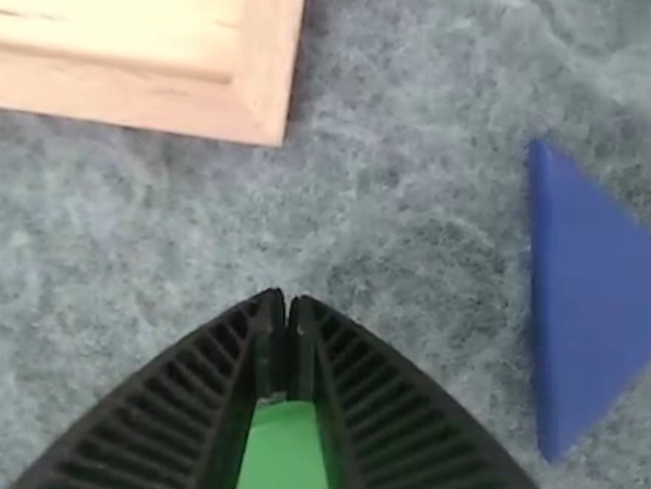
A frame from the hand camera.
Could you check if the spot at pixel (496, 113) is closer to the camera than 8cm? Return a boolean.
false
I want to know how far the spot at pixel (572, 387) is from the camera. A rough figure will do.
14cm
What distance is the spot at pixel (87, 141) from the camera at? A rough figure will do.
13cm
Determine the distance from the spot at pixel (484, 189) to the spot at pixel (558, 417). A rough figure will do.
5cm
